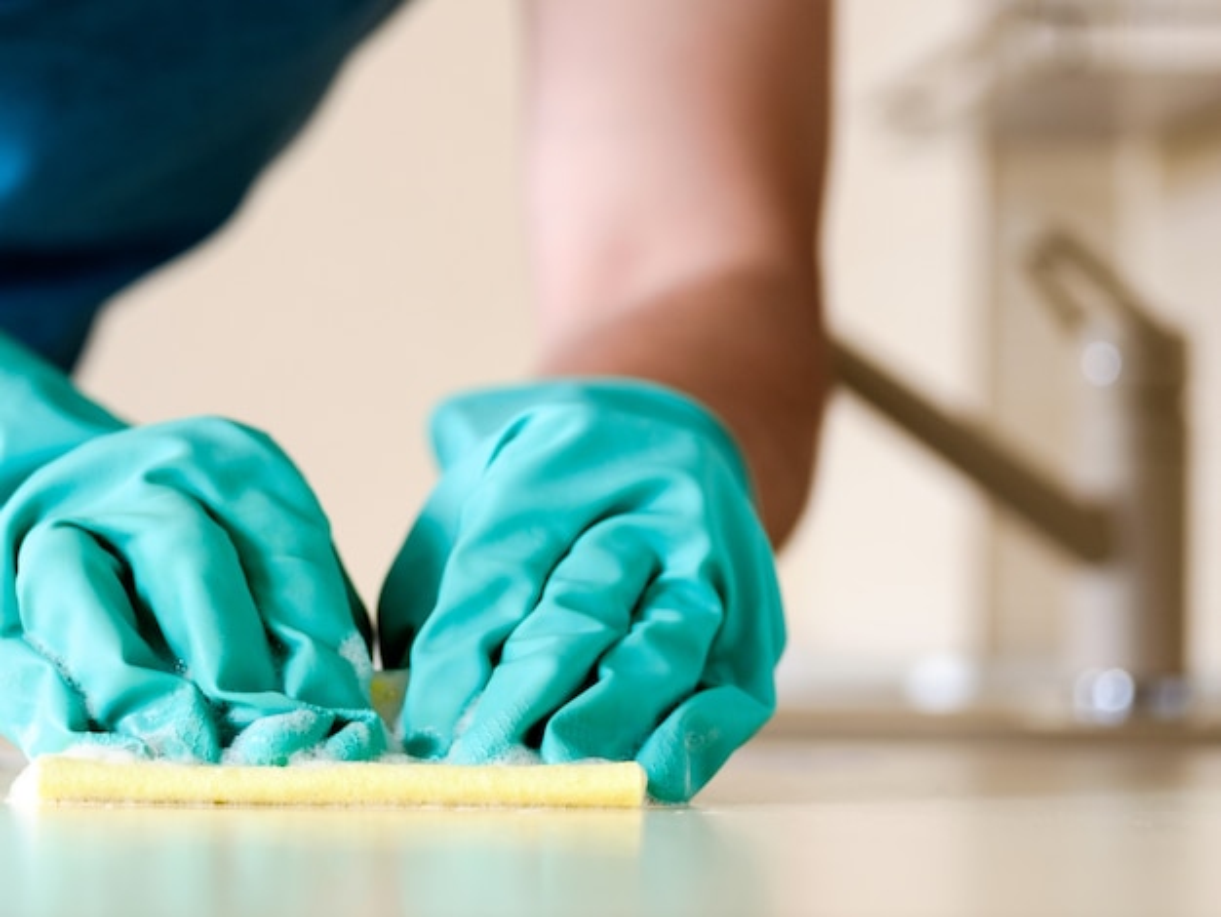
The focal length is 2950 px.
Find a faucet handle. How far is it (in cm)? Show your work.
Location: (1097, 279)
Opposite edges: (1030, 246), (1167, 342)
Size in pixels = √((1167 - 1030)² + (342 - 246)²) = 167 px
Actual size ≈ 8.6 cm
Depth = focal length · actual size / size in pixels = 2950 · 8.6 / 167 = 151.9 cm
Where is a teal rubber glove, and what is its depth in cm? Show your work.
Location: (586, 586)
Opposite edges: (492, 391), (683, 797)
Size in pixels = √((683 - 492)² + (797 - 391)²) = 449 px
Actual size ≈ 12.0 cm
Depth = focal length · actual size / size in pixels = 2950 · 12.0 / 449 = 78.8 cm
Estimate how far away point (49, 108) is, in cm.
107.3
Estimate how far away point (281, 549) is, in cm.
78.0
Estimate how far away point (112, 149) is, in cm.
109.5
